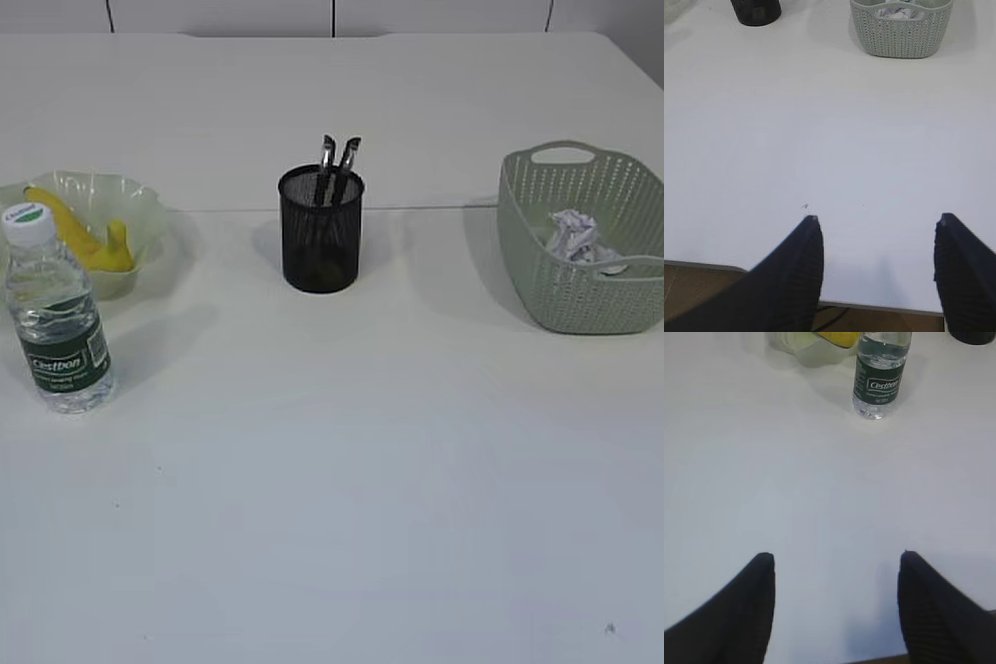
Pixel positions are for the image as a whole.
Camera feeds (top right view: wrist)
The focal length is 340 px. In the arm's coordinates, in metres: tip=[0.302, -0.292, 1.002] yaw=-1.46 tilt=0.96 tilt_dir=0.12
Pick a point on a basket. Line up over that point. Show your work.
Basket: at (900, 31)
Going straight down, the gripper lands at: (878, 305)
Error right in the picture ≈ 0.039 m
Error up in the picture ≈ 0.356 m
Picture right, in the arm's axes = (cos(yaw), sin(yaw)) = (cos(-1.46), sin(-1.46)) = (0.111, -0.994)
Picture up, in the arm's axes = (-sin(yaw), cos(yaw)) = (0.994, 0.111)
Move = error right × picture right + error up × picture up = 0.039 × (0.111, -0.994) + 0.356 × (0.994, 0.111) = (0.358, 0.001) m
Target = tip + move = (0.302, -0.292) + (0.358, 0.001) = (0.660, -0.291) m
Distance to move = √(0.358² + 0.001²) = 0.358 m
Lined up to begin with (within 0.02 m)? 0.358 ≥ 0.02, so no
